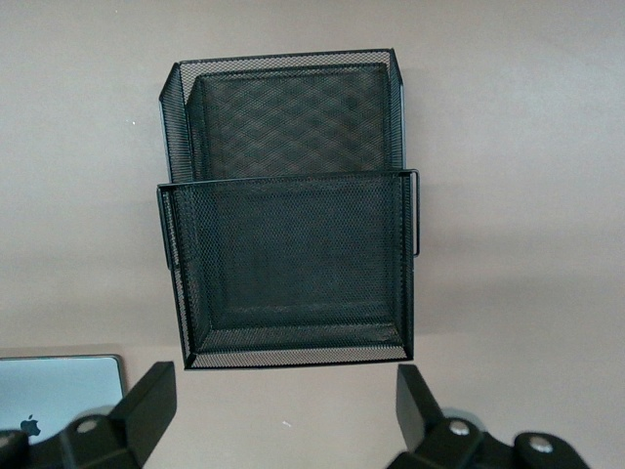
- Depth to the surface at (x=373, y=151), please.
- 502 mm
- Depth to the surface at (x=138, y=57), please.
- 488 mm
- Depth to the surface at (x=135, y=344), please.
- 565 mm
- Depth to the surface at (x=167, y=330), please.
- 560 mm
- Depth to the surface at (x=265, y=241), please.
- 524 mm
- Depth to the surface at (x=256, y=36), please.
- 482 mm
